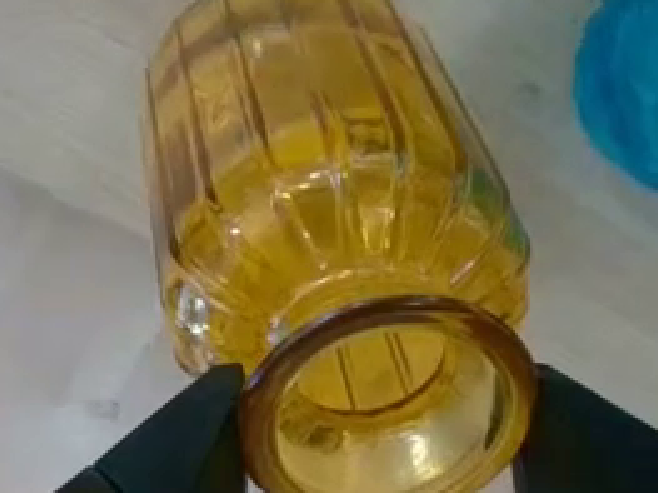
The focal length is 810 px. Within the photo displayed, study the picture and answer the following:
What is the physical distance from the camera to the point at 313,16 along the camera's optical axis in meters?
0.140

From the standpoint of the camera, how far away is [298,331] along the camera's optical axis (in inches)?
3.67

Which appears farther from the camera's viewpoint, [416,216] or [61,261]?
[61,261]

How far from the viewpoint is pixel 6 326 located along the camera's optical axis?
24.5cm

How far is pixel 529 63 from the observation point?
0.200 meters

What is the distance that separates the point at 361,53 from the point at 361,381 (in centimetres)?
5.4

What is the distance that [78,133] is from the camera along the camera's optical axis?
192 millimetres

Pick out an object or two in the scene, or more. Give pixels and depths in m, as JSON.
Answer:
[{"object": "amber vase", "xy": [331, 218], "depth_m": 0.104}]

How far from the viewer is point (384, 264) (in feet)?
0.338

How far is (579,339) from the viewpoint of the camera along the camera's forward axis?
220mm

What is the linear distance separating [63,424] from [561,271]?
0.159 meters

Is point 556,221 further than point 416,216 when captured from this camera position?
Yes

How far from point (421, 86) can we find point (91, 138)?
0.320 ft

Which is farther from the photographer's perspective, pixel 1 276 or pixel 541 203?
pixel 1 276

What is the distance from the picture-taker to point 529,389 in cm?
9.4

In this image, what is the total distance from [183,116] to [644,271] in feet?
0.465

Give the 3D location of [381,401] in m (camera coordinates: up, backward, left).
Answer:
(-0.020, -0.105, -0.007)

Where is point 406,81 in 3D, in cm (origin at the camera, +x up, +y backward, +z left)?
(2.5, -12.5, -1.2)
